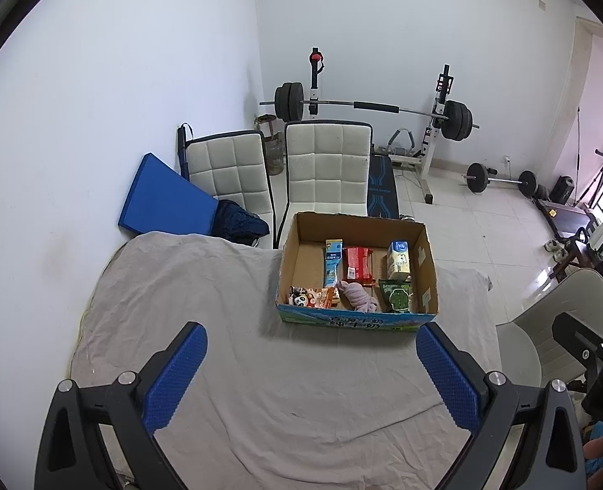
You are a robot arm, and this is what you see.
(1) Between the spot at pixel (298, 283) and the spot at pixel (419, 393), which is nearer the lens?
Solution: spot at pixel (419, 393)
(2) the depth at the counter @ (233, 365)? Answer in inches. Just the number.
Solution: 19.7
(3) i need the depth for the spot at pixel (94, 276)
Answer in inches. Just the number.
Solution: 24.1
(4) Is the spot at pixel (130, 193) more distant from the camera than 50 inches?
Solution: no
